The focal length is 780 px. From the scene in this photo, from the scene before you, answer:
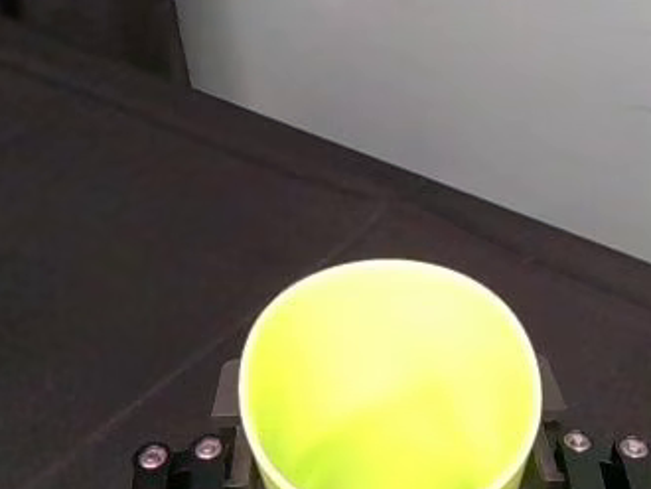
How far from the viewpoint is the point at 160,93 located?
60.1 centimetres

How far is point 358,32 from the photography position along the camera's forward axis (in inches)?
32.78

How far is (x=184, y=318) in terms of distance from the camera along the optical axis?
1.269ft

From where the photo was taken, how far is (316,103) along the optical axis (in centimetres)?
93.6

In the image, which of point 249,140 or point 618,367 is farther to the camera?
point 249,140

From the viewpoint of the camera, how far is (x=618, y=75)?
64.4 cm

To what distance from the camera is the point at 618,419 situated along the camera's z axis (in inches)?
12.62

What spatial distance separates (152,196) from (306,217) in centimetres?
10.1

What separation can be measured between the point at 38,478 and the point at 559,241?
28.0 cm

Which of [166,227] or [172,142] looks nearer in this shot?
[166,227]

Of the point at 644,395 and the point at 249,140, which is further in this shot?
the point at 249,140

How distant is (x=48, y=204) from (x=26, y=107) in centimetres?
15.1

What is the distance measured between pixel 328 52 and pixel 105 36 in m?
0.245

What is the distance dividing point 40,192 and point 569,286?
324 millimetres

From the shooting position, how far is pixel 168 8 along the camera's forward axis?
2.717 feet

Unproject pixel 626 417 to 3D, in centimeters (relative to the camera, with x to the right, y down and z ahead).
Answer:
(12.5, 7.1, 32.1)

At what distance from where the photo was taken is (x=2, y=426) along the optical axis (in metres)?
0.335

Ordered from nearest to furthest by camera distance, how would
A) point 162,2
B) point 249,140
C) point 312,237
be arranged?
point 312,237 → point 249,140 → point 162,2

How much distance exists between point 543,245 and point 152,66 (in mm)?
565

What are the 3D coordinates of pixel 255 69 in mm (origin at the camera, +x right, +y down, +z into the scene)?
(-89, -224, 989)

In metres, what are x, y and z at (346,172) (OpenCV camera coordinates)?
(0.013, -0.046, 0.491)

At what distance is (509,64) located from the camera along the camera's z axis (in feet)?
2.348

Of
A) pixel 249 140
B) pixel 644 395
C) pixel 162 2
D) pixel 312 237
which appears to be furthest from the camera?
pixel 162 2
